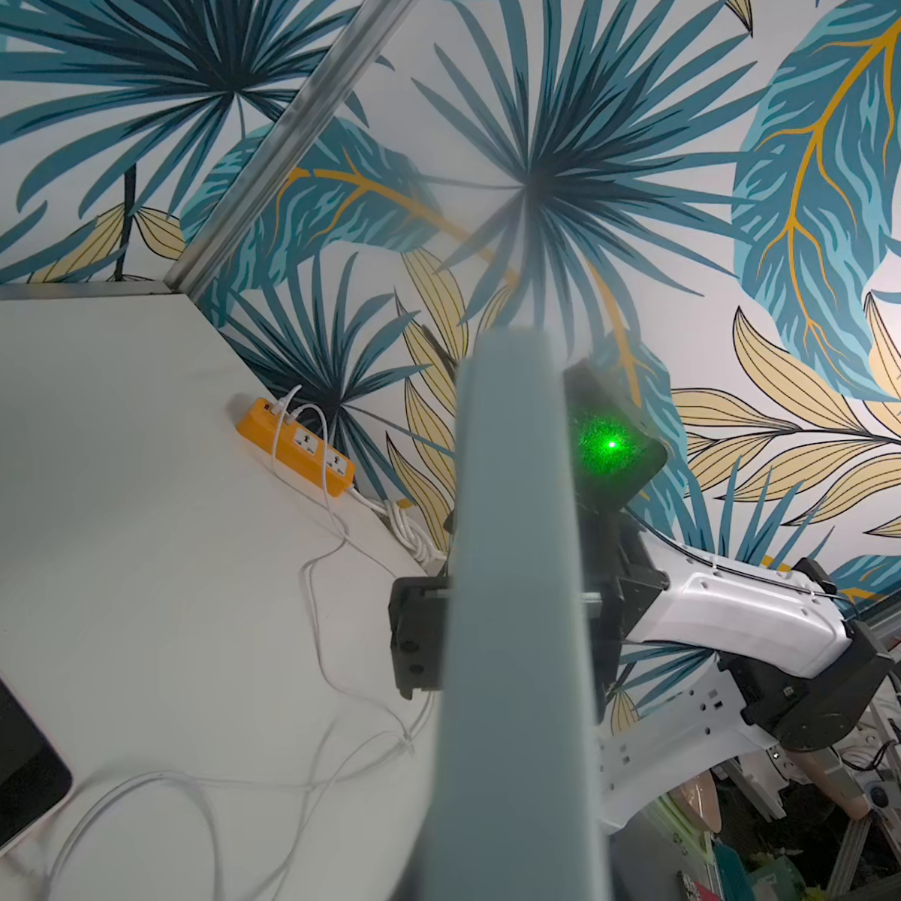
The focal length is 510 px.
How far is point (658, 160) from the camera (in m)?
0.63
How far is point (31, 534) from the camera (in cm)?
40.0
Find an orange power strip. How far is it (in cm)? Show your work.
Location: (300, 445)
Endpoints: (247, 413), (350, 484)
Apparent size = √((350 - 247)² + (484 - 413)²) = 125 px
Actual size ≈ 15.8 cm
Distance from the camera = focal length × actual size / apparent size = 510 × 15.8 / 125 = 64.5 cm
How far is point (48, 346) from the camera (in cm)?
50.9
